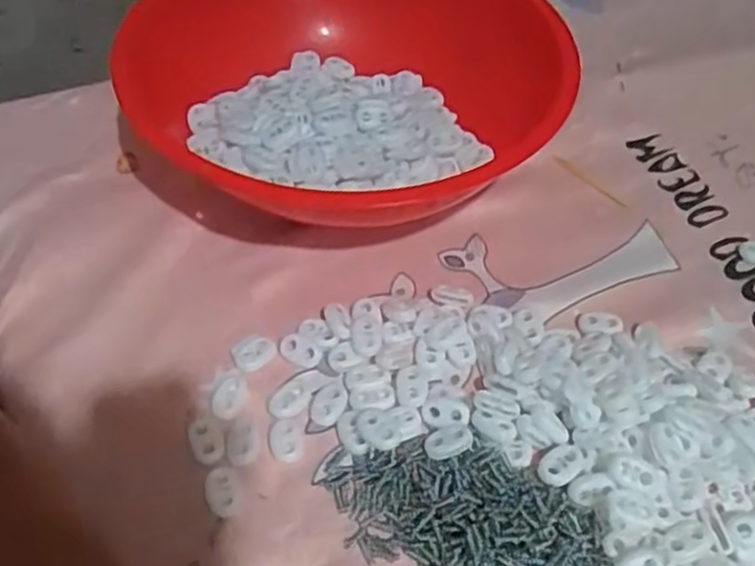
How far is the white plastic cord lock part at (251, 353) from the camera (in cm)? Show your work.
Edges: (236, 366), (273, 341)
Physical size ≈ 2.3 cm
Apparent size = √((273 − 236)² + (366 − 341)²) = 45 px
Focal length ≈ 740 px
Depth = focal length × physical size ÷ apparent size = 740 × 2.3 ÷ 45 = 37.8 cm
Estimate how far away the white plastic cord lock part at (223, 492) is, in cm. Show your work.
Edges: (224, 466), (224, 518)
Physical size ≈ 2.3 cm
Apparent size = 518 − 466 = 52 px
Depth = focal length × physical size ÷ apparent size = 740 × 2.3 ÷ 52 = 32.7 cm
